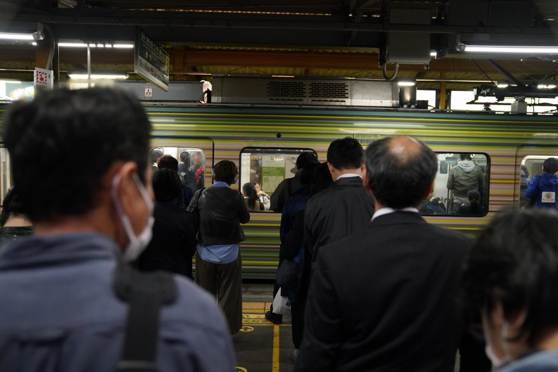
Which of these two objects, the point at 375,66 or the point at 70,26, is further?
the point at 375,66

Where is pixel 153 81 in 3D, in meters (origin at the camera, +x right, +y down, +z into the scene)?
(-1.50, -1.25, 6.16)

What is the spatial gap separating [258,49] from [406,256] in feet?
35.8

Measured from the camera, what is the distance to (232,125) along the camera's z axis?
301 inches

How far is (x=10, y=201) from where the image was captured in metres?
3.33

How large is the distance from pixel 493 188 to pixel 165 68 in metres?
5.07

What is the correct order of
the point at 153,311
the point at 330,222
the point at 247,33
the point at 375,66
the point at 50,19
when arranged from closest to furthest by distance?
the point at 153,311 < the point at 330,222 < the point at 50,19 < the point at 247,33 < the point at 375,66

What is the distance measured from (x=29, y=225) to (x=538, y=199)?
7.01 meters

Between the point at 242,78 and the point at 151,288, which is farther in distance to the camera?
the point at 242,78

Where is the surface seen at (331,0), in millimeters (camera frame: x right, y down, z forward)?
(648, -2288, 6359)

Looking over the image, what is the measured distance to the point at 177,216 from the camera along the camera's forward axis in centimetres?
402

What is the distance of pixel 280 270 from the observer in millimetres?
4402

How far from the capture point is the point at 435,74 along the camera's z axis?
15.0 meters

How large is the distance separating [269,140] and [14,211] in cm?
473

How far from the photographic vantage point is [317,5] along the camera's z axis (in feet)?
21.2

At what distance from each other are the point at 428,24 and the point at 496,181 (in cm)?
298

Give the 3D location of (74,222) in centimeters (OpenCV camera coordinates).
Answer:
(-39, 7, 99)

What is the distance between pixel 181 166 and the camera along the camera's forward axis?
7684mm

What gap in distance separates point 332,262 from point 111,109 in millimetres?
1169

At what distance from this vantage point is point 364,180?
7.38 feet

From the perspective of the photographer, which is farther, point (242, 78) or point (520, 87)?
point (520, 87)

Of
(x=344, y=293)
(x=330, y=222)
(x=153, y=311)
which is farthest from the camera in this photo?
(x=330, y=222)

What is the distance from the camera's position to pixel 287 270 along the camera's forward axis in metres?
4.36
